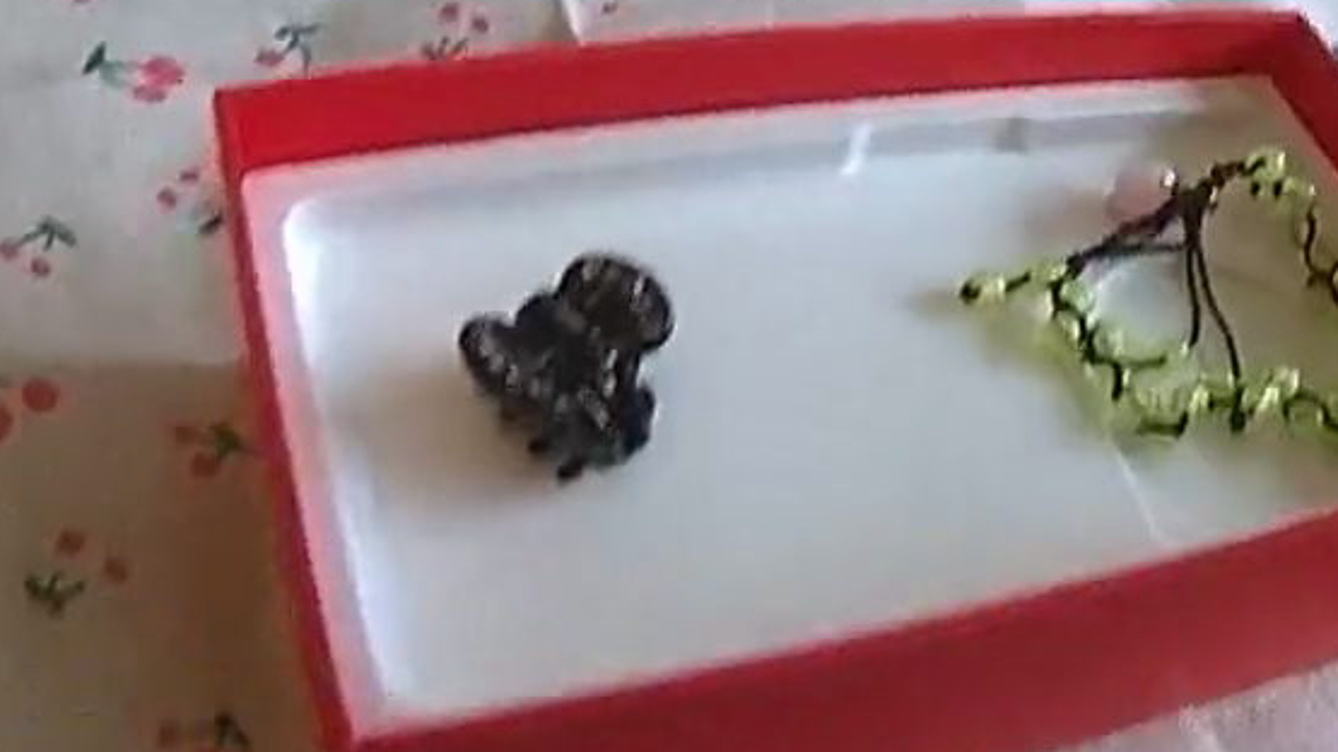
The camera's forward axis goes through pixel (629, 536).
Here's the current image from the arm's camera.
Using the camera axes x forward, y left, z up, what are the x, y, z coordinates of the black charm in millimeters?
(173, 3, 9)
